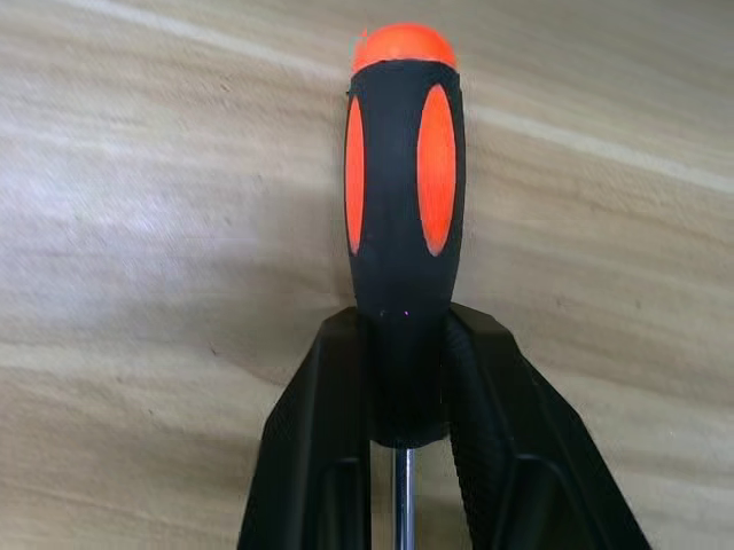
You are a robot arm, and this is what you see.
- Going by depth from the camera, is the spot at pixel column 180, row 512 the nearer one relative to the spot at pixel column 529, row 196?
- Yes
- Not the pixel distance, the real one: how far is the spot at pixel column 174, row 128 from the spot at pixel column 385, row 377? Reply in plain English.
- My estimate is 7.3 cm.
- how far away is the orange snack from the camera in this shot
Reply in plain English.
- I can't answer that: there isn't an orange snack in the photo.
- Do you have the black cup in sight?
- No
